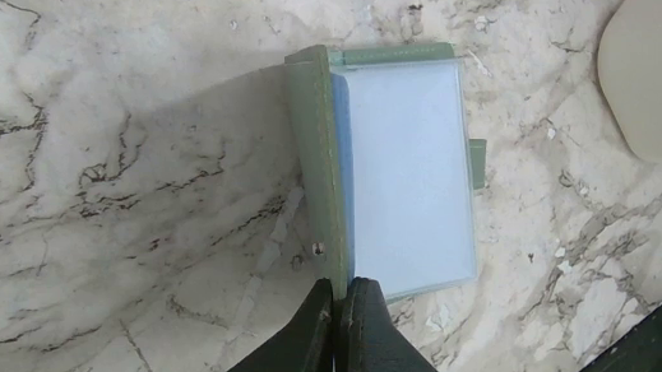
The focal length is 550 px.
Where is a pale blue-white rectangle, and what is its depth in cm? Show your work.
Pixel: (406, 176)
Edges: (394, 63), (418, 290)
Size in pixels = sqrt((418 - 394)^2 + (290 - 63)^2) = 228 px
Actual size ≈ 8.9 cm
Depth = focal length * actual size / size in pixels = 550 * 8.9 / 228 = 21.5 cm
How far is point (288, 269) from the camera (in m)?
0.21
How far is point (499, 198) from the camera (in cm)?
27.5
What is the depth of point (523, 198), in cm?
28.5
